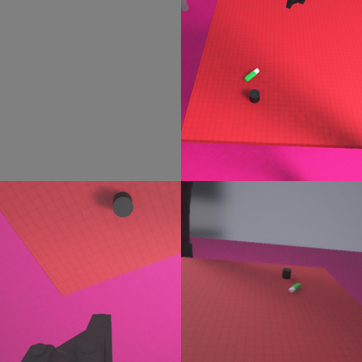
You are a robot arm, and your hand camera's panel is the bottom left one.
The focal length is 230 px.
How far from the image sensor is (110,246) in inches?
15.62

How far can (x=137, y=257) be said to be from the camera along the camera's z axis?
0.404m

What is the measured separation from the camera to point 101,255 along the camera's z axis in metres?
0.408

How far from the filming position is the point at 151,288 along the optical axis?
1.567m

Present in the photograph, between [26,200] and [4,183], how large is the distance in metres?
0.037

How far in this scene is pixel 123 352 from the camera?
1.959 meters

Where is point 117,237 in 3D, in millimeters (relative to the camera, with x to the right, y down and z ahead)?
(46, -56, 387)

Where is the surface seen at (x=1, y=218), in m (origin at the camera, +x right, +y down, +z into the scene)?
(-0.504, -0.303, 1.392)

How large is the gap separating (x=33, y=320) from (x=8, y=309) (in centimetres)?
19.7

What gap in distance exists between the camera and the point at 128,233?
381 millimetres

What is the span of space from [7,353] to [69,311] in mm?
754

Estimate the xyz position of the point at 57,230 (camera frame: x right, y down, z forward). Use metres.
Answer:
(-0.053, -0.068, 0.390)

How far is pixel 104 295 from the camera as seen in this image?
163.6cm

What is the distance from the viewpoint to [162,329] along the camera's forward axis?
1.776 metres

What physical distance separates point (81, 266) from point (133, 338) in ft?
5.159

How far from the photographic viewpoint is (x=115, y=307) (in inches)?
66.49

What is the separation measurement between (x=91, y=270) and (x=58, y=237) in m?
0.082

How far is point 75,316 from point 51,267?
4.539ft
